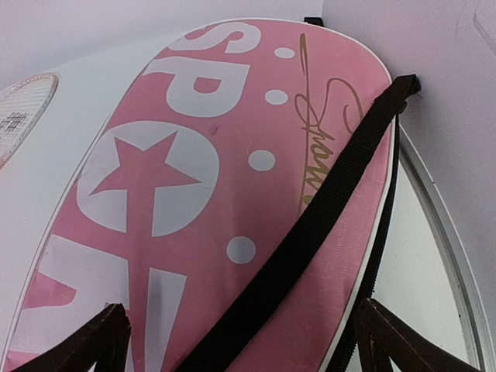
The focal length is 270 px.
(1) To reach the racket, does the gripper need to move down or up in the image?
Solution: Up.
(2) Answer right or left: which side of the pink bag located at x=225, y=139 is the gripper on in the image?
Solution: Right.
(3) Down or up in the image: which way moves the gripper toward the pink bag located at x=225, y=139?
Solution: Up.
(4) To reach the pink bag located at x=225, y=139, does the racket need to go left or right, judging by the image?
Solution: Right.
